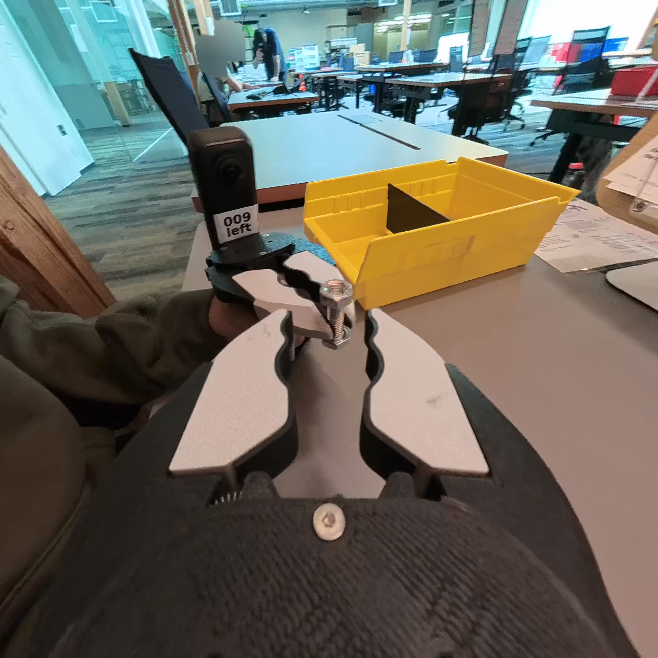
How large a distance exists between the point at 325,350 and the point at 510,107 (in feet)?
17.45

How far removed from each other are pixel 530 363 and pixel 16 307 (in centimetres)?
49.7

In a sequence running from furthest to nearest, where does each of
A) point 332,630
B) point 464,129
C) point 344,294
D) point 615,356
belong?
point 464,129
point 615,356
point 344,294
point 332,630

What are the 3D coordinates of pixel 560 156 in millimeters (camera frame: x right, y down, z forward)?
(1592, -1184, 1898)

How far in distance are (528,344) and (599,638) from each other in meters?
0.31

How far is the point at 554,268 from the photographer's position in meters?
0.40

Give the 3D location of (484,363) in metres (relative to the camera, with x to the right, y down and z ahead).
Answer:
(0.159, 0.035, 0.283)

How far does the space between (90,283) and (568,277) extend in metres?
0.98

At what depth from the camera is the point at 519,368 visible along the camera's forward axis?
276mm

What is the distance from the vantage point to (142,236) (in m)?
2.27

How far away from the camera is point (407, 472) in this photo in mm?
66

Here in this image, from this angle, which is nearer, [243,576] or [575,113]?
[243,576]

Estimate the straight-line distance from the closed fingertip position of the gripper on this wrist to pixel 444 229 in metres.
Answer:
0.22

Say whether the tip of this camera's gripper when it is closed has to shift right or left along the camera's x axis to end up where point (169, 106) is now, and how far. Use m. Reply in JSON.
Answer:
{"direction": "left", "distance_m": 0.497}

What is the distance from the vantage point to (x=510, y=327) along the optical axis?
0.32m

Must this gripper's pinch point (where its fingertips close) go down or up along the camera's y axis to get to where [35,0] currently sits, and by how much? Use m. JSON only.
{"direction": "up", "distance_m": 3.786}

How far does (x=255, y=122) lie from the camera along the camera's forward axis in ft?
4.52

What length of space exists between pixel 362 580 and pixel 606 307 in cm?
44.2

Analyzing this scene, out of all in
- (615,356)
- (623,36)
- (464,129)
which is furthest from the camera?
(623,36)

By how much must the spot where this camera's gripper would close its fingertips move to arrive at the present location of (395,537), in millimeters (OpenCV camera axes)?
(11, 44, -97)

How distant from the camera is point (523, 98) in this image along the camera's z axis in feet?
16.11

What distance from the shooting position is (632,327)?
1.005 ft

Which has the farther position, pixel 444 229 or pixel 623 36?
pixel 623 36

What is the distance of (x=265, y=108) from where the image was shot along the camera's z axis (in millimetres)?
2472

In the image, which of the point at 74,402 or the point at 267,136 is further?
the point at 267,136

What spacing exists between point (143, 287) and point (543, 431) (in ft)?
6.67

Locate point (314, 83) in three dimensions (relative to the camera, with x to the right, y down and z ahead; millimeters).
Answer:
(-248, -4168, 4692)
